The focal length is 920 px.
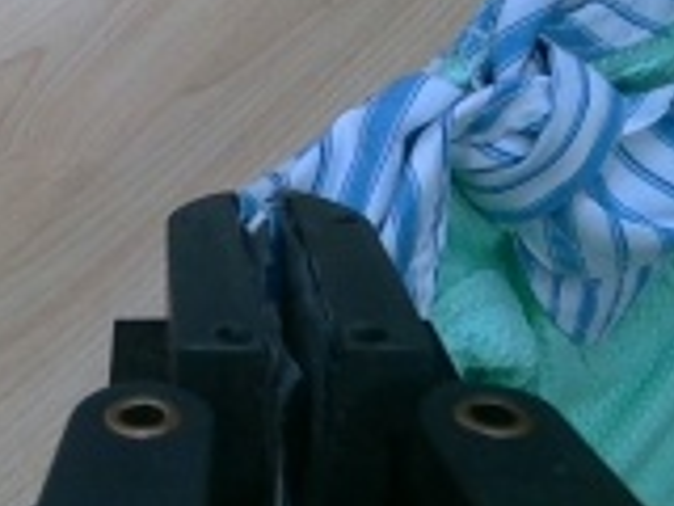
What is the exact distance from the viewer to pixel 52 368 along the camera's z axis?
23.5 centimetres

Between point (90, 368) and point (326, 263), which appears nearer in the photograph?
point (326, 263)

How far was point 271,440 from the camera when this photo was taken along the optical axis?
0.267 ft

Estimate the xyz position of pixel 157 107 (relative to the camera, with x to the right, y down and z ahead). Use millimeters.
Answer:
(-56, -45, 277)

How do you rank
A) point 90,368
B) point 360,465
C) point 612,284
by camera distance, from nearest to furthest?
point 360,465, point 612,284, point 90,368

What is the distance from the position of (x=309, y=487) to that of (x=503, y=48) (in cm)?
6.0

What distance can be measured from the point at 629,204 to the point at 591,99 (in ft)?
0.066

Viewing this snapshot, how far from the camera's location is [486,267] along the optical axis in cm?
16.0

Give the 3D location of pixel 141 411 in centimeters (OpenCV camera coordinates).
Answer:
(-1.5, 1.2, 7.1)

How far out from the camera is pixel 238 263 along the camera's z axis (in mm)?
90

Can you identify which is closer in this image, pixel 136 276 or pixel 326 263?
pixel 326 263

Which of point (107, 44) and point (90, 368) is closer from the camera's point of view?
point (90, 368)

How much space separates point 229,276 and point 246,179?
18.2 centimetres

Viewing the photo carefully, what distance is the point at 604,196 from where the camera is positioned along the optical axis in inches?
5.35

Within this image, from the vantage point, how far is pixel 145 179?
26.4cm

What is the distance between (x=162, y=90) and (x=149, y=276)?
0.212 ft

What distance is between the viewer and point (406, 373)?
7.7cm

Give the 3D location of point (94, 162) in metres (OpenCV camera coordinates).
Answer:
(-0.072, -0.027, 0.265)

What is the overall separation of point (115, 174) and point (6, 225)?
35mm

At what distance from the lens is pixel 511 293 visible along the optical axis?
15.6 centimetres

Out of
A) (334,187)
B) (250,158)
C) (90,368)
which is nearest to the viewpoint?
(334,187)

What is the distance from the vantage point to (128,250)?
0.830 feet

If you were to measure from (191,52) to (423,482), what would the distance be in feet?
0.781
